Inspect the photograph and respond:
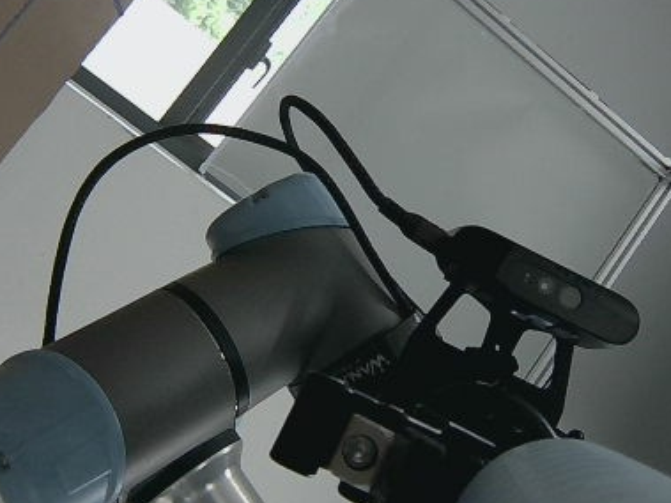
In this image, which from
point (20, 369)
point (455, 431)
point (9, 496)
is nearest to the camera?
point (455, 431)

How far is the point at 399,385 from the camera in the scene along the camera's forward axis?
387 millimetres

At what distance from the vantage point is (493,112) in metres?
2.735

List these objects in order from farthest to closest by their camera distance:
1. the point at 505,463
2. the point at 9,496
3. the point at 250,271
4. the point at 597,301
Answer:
1. the point at 250,271
2. the point at 9,496
3. the point at 597,301
4. the point at 505,463

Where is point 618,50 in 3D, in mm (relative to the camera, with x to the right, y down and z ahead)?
(1001, -711, 2833)

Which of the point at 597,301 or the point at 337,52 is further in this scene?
the point at 337,52

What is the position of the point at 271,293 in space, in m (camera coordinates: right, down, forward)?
(-0.036, 0.023, 0.469)

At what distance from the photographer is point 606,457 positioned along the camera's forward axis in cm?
17.5

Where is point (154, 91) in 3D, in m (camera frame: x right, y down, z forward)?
(-0.583, -0.521, 2.713)

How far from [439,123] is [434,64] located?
19.5 cm

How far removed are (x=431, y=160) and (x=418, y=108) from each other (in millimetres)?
174

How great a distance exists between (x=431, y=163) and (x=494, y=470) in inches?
100.43

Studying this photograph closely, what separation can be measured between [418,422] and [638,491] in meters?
0.083

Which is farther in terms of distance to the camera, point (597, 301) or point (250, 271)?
point (250, 271)

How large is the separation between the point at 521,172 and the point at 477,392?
2.500 meters

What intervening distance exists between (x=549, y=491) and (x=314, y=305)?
0.318 metres

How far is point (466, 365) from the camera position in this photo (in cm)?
37.1

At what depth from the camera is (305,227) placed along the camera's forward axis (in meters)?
0.500

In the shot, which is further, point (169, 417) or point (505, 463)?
point (169, 417)

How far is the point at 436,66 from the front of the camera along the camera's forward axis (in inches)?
106.58

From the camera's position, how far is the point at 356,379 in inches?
17.77

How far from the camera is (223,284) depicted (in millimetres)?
468

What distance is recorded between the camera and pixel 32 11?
0.925 metres
